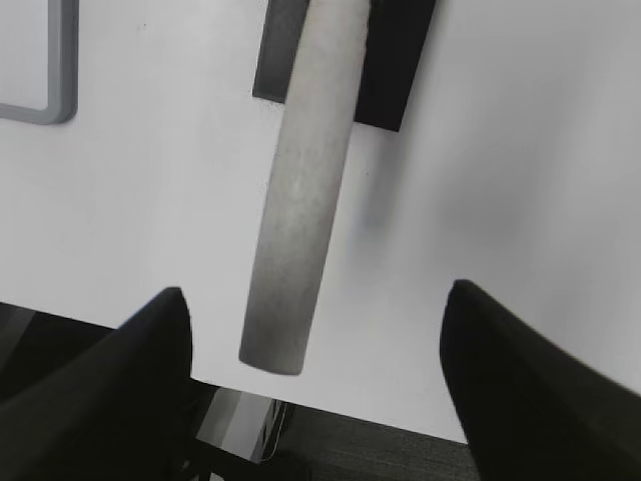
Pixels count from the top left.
Query: i need the depth for the point at [523, 139]
Report lengths in inches.
Result: In camera coordinates, the point at [523, 139] has a depth of 10.5 inches.
Query: Checking: how far is the pale handle located at [301, 191] from my camera right now in inches?
Result: Measured from the camera, the pale handle located at [301, 191] is 4.9 inches away.
Query: What's the depth to the point at [481, 434] in inches?
Result: The distance between the lens and the point at [481, 434] is 3.9 inches.
Query: The point at [277, 154] and the point at [478, 205]: how much farther off is the second one in inches?
Result: The range offset of the point at [478, 205] beyond the point at [277, 154] is 5.9 inches.
Query: Report the depth value at the point at [274, 142]. Report lengths in inches.
Result: The point at [274, 142] lies at roughly 10.6 inches from the camera.
Query: How far does the point at [274, 142] sit from the pale handle located at [301, 191] in inches?
Result: Taking depth into account, the pale handle located at [301, 191] and the point at [274, 142] are 6.0 inches apart.
Query: Measure the straight-line distance from the point at [424, 211] to the point at [481, 434]. Report lengths in inches.
Result: Between the point at [424, 211] and the point at [481, 434], the distance is 7.5 inches.
